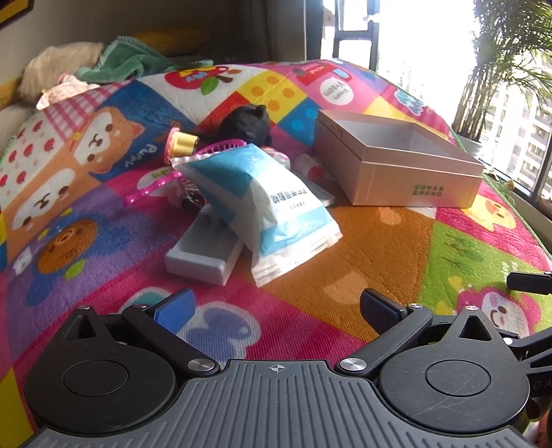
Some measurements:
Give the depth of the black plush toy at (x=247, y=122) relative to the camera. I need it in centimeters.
34.7

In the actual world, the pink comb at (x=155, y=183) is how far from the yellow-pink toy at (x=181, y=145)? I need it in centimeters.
9.4

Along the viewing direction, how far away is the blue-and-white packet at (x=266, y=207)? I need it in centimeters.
17.3

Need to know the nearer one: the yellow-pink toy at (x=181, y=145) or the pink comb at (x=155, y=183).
pink comb

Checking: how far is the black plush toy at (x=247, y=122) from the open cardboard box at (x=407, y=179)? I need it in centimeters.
22.9

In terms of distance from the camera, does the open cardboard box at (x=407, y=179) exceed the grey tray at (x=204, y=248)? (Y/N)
Y

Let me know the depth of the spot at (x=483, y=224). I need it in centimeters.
26.2

